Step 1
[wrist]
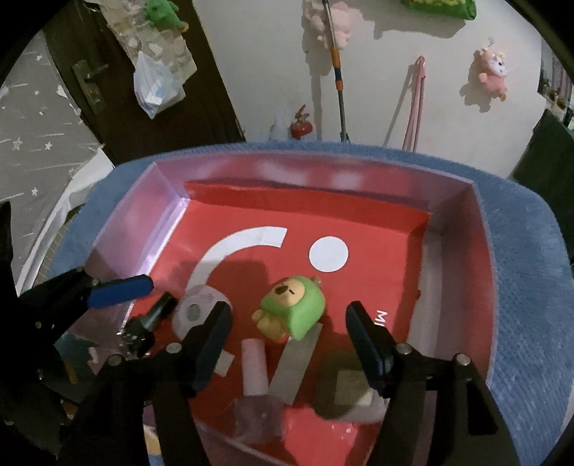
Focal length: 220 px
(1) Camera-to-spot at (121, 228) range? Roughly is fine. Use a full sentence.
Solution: The spot at (121, 228) sits 19cm from the camera.
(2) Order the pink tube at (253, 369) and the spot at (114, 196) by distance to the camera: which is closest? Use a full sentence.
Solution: Between the pink tube at (253, 369) and the spot at (114, 196), the lens is nearest to the pink tube at (253, 369).
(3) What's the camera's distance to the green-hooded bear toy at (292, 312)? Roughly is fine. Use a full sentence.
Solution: The green-hooded bear toy at (292, 312) lies at roughly 13cm from the camera.
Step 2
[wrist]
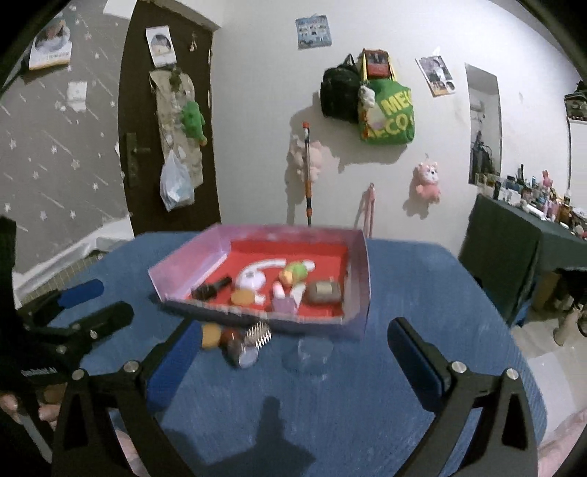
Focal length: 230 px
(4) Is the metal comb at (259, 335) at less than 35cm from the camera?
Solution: Yes.
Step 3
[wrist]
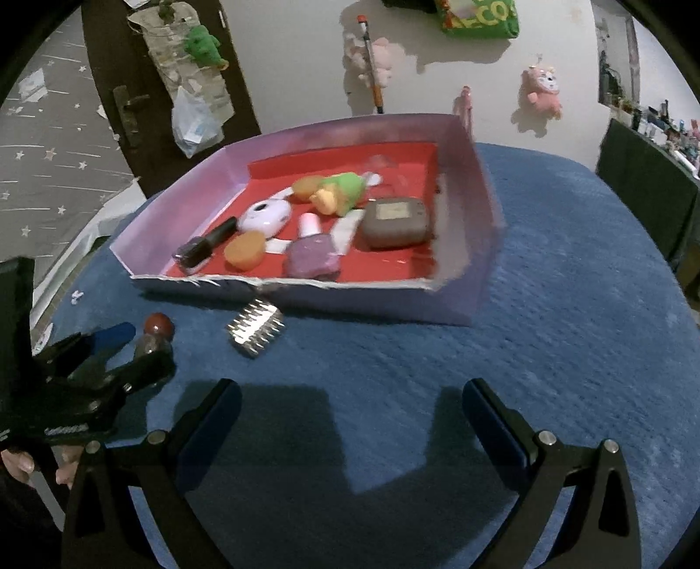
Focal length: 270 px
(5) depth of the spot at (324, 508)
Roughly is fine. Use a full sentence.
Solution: The depth at the spot at (324, 508) is 10cm.
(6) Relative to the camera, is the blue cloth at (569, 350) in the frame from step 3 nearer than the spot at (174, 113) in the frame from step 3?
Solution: Yes.
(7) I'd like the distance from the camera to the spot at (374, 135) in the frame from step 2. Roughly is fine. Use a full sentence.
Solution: The spot at (374, 135) in the frame from step 2 has a depth from the camera of 104cm.
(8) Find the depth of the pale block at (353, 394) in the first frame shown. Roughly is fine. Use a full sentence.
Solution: The pale block at (353, 394) in the first frame shown appears at a camera distance of 10cm.
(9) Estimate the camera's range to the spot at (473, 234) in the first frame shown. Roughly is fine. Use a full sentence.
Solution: The spot at (473, 234) in the first frame shown has a depth from the camera of 10cm.
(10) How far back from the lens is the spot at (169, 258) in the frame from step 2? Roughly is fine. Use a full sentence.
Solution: The estimated depth of the spot at (169, 258) in the frame from step 2 from the camera is 34cm.
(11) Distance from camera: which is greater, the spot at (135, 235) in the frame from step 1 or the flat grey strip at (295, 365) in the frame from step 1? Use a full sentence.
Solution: Depth comparison of the spot at (135, 235) in the frame from step 1 and the flat grey strip at (295, 365) in the frame from step 1: the farther is the spot at (135, 235) in the frame from step 1.
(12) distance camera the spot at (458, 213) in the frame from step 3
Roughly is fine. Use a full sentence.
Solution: The distance between the lens and the spot at (458, 213) in the frame from step 3 is 21cm.
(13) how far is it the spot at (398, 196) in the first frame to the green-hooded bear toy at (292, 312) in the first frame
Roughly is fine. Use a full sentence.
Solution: The distance of the spot at (398, 196) in the first frame from the green-hooded bear toy at (292, 312) in the first frame is about 11cm.
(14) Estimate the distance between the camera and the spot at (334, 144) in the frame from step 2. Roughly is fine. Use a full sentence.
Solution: Along the camera's viewing axis, the spot at (334, 144) in the frame from step 2 is 124cm out.
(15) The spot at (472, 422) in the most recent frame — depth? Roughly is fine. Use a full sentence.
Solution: The spot at (472, 422) in the most recent frame sits 10cm from the camera.
